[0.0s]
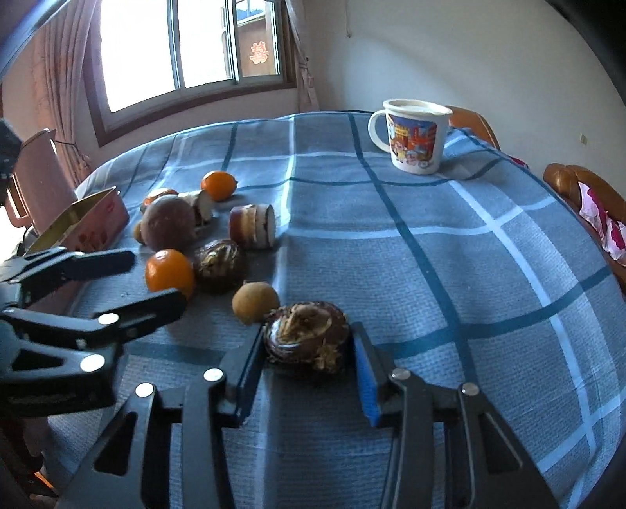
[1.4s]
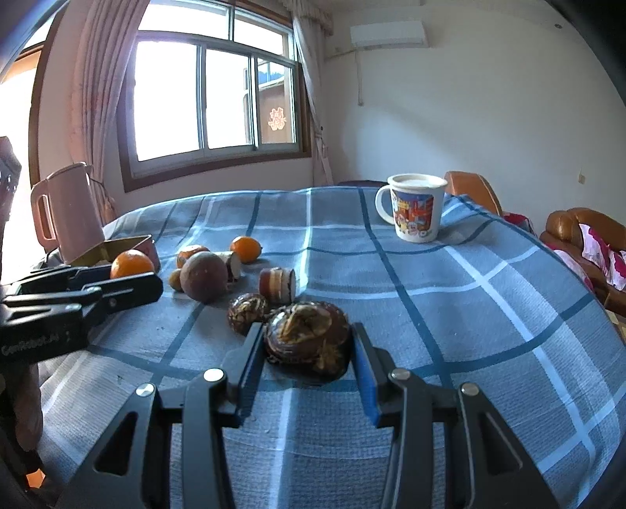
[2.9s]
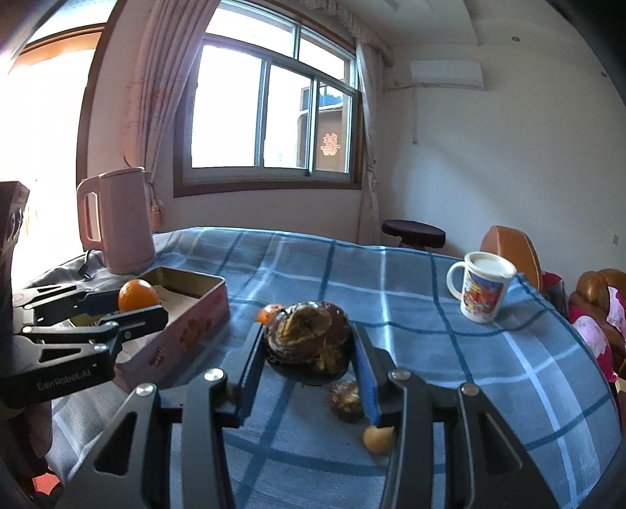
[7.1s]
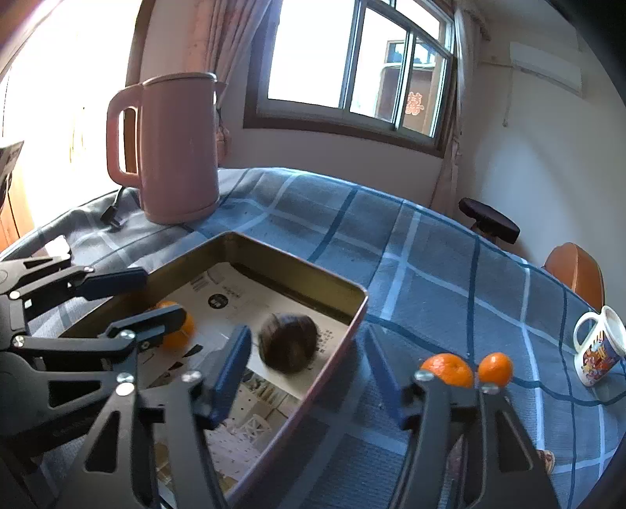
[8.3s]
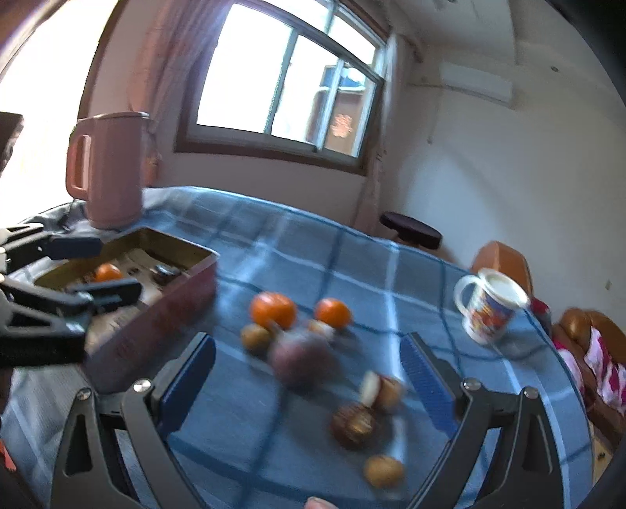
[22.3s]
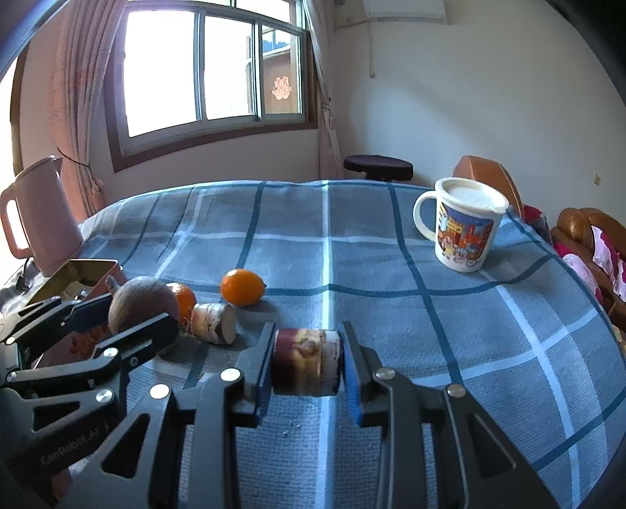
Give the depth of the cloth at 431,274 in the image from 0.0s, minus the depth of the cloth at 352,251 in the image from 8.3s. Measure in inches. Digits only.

-10.2

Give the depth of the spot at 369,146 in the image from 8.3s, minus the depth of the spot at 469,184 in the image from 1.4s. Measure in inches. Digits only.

44.6

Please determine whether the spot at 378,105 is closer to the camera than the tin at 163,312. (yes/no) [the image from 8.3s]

no

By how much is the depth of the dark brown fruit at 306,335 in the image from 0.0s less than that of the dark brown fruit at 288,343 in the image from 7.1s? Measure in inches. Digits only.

2.4

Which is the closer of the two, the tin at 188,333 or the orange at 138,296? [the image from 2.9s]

orange

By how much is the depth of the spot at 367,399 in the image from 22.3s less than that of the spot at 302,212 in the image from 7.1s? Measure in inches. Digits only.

10.8

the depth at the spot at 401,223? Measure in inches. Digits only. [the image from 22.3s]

12.7

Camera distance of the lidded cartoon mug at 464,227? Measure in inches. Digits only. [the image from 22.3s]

8.8

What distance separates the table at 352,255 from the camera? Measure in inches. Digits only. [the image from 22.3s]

11.4

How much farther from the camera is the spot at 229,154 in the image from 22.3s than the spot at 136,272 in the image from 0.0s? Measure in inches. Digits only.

49.0

